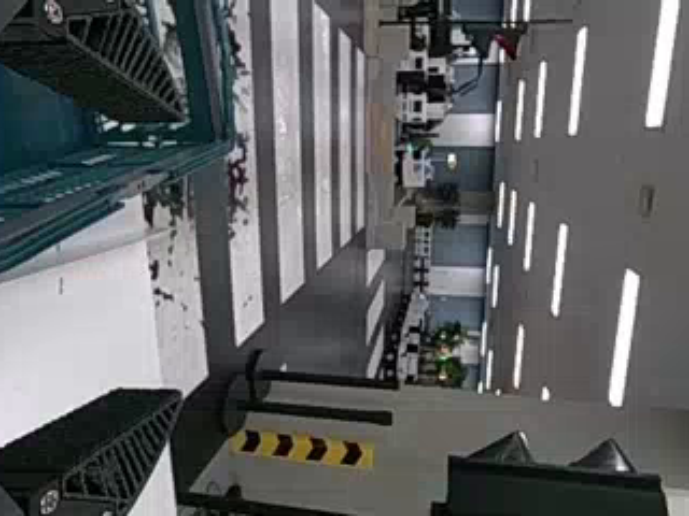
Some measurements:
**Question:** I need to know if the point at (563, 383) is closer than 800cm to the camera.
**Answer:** yes

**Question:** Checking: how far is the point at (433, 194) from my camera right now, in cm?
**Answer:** 1401.3cm

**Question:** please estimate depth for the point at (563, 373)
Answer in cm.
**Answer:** 572.9cm

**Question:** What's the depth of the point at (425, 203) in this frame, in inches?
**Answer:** 554.9in

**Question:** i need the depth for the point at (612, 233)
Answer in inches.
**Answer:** 169.6in

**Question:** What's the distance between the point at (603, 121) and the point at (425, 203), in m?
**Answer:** 9.408m

